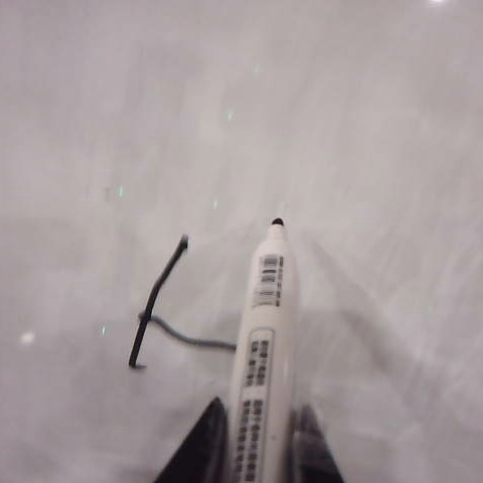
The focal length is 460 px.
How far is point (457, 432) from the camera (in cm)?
19.9
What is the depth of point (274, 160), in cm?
18.8
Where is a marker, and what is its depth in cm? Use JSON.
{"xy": [262, 389], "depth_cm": 9.9}
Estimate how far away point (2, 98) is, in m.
0.204
